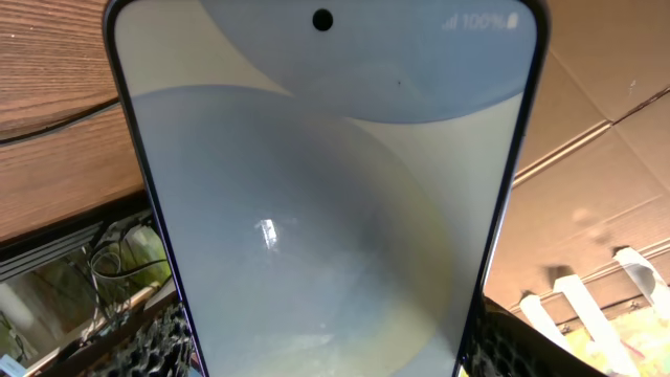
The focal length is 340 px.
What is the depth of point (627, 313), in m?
0.831
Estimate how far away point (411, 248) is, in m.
0.073
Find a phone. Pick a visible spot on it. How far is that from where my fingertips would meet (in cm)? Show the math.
Where the fingertips would meet: pixel (332, 309), depth ≈ 9.5 cm
Phone: pixel (327, 113), depth ≈ 6.2 cm
Ahead = object depth - fingertip depth = 6.2 - 9.5 = -3.3 cm
Right of the fingertips ≈ -0.1 cm
Down from the fingertips ≈ -4.7 cm
Distance = √(ahead² + right² + down²) = √((-3.3)² + (-0.1)² + (-4.7)²) = 5.7 cm
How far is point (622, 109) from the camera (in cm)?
70.4
